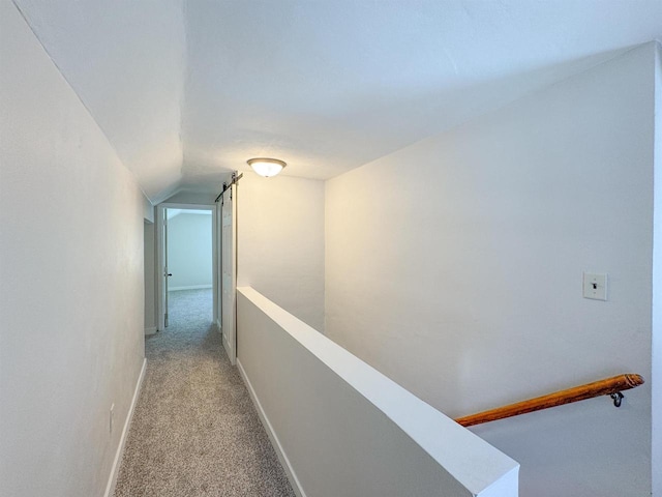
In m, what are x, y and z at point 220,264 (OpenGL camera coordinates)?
(-1.65, -0.24, -4.43)

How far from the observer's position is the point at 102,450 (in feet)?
5.06

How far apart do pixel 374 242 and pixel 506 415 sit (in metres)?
1.67

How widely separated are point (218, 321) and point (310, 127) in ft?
12.4

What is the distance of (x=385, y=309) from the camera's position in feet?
8.71

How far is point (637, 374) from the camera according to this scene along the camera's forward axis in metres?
1.16

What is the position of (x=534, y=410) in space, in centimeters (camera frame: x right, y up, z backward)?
(92, -73, -134)

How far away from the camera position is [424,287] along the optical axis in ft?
7.27

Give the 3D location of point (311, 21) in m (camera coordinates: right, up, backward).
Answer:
(-0.07, 0.79, -1.03)

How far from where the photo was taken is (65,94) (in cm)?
106

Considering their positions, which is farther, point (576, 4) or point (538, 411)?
point (538, 411)

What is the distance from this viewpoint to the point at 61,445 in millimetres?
1025

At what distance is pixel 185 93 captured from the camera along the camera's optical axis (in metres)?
1.52

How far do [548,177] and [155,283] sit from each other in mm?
4974

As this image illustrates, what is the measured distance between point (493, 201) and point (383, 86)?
90cm

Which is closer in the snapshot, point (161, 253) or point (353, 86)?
point (353, 86)

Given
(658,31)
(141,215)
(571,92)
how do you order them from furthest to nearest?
1. (141,215)
2. (571,92)
3. (658,31)

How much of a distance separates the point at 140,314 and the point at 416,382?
267cm

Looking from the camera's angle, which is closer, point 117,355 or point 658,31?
point 658,31

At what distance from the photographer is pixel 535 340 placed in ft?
4.94

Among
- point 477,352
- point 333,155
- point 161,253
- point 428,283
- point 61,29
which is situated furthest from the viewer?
point 161,253

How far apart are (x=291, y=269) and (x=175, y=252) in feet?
20.5

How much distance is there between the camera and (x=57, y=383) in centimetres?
100
